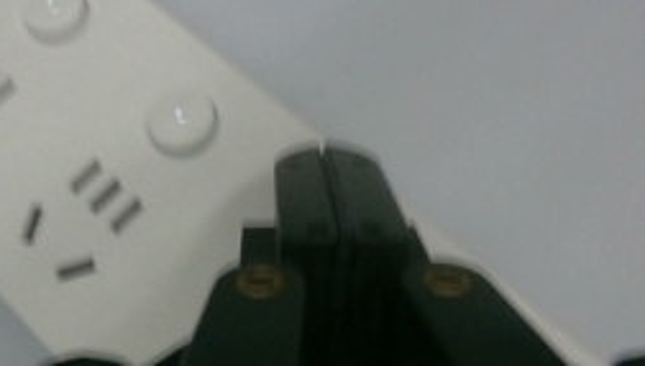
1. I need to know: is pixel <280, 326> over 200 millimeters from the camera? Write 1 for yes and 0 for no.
0
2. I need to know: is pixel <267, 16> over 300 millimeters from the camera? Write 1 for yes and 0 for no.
0
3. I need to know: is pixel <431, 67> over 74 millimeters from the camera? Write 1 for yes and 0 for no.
1
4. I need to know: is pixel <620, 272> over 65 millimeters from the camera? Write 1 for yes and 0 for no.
1
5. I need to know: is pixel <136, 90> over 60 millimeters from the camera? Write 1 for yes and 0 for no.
1
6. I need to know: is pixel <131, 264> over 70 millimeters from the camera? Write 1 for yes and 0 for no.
1
